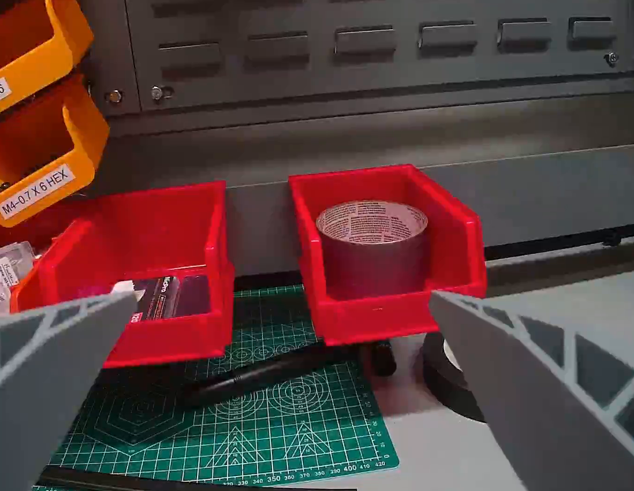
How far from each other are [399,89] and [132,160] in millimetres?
246

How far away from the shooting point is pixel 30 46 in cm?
30.6

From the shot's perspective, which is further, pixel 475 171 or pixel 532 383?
pixel 475 171

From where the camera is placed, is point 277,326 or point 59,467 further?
point 277,326

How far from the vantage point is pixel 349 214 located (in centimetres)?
34.3

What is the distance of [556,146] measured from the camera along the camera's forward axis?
1.518ft

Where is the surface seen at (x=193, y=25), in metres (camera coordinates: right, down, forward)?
(-0.097, -0.174, 0.334)

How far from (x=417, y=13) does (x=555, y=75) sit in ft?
0.482

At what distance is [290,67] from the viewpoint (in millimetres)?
360

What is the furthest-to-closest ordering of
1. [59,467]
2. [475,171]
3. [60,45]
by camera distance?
[475,171] → [59,467] → [60,45]

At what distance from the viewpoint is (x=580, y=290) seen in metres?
0.483

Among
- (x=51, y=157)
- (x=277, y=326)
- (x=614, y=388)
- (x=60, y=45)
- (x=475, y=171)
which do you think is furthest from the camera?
(x=277, y=326)

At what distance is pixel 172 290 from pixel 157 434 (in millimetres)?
111

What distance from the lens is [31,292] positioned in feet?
0.775

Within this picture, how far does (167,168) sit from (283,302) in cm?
19.1

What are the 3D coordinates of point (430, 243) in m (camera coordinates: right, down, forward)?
(0.083, 0.001, 0.331)

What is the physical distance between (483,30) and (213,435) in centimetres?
39.4

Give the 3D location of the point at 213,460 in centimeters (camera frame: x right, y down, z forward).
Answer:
(-7.0, 15.0, 31.6)

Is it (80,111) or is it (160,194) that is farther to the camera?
(160,194)

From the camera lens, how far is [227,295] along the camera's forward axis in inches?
10.99

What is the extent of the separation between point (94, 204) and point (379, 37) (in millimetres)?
272

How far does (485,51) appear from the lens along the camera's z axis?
1.246 ft

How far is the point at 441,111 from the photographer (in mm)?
428
